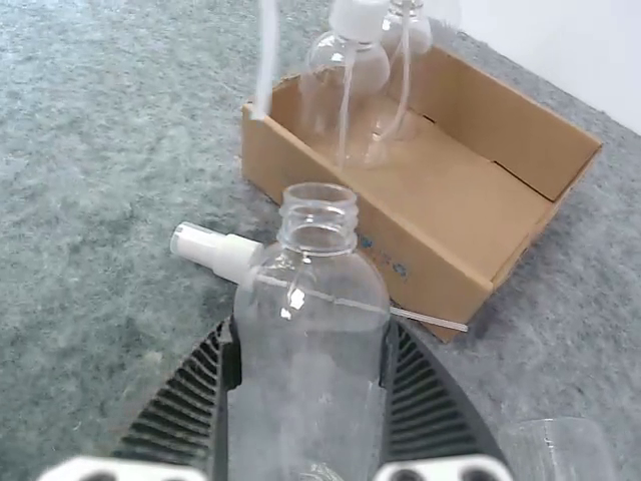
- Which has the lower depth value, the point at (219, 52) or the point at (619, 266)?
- The point at (619, 266) is closer.
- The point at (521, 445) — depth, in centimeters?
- The point at (521, 445) sits about 21.7 cm away.
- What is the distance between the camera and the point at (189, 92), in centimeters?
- That's 31.5 cm.
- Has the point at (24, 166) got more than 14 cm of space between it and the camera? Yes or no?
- Yes
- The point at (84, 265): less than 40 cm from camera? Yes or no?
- Yes
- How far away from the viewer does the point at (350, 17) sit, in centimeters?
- It's roughly 20.1 cm from the lens.
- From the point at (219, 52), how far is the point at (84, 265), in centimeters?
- Around 20.5 cm, point to point.
